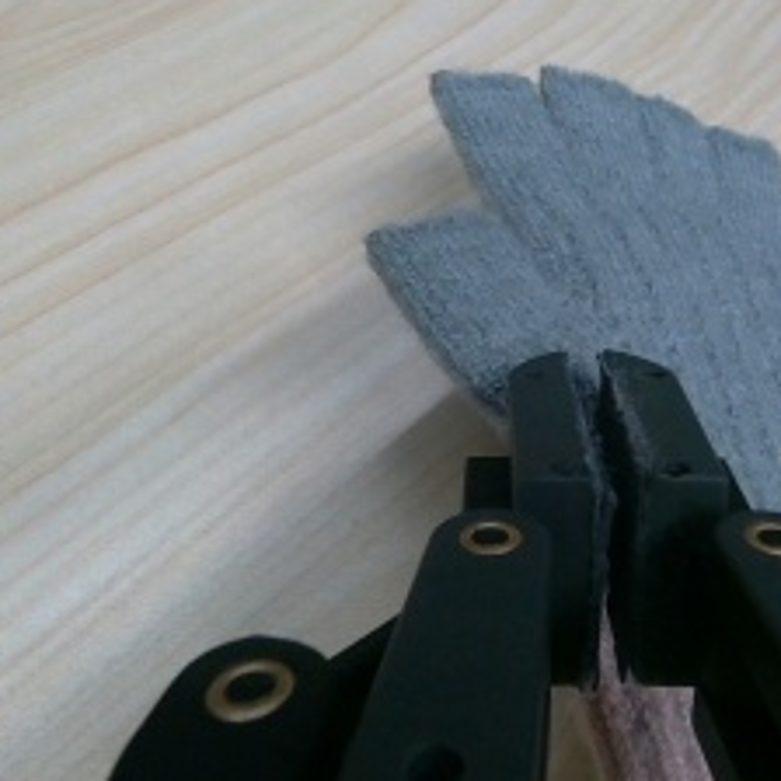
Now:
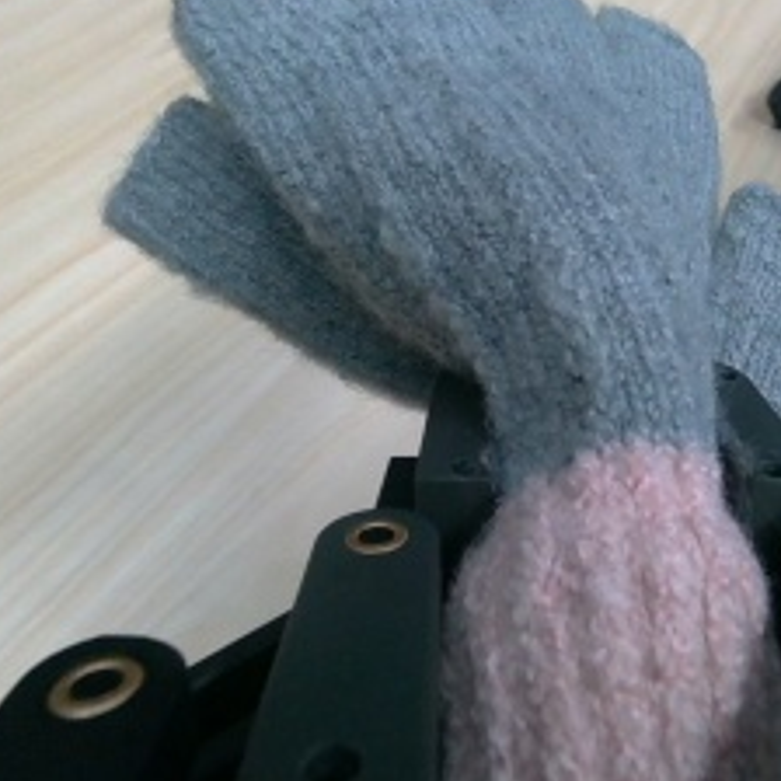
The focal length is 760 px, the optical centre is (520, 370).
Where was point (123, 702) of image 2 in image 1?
on the gripper
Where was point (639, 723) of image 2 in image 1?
moved
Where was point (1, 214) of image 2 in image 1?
[56, 78]
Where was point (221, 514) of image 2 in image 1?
[297, 560]
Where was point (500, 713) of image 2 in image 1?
moved
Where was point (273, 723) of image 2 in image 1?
on the gripper
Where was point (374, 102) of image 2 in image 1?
moved
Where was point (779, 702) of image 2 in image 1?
on the gripper
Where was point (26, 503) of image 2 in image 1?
[10, 503]
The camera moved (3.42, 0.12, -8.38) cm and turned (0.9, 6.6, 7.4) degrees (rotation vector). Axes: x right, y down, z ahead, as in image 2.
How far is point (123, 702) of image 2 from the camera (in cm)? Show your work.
Match in image 1: it moves with the camera, so can't triangulate
Estimated depth ≈ 5.5 cm
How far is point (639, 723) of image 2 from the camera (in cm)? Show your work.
Match in image 1: it moved, so can't triangulate
Estimated depth ≈ 6.5 cm
